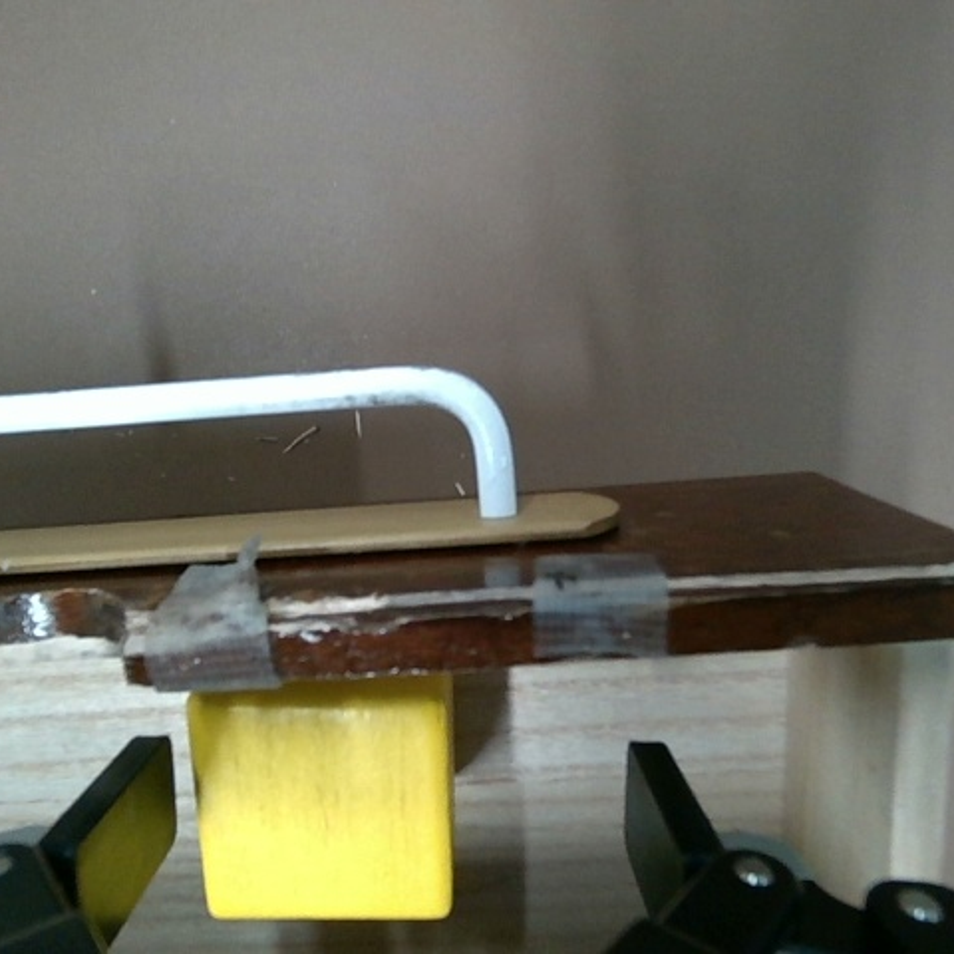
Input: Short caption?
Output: Robot gripper near a drawer
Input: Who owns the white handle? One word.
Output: Unknown
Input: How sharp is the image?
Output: It is somewhat soft and grainy, though the main objects are still clear.
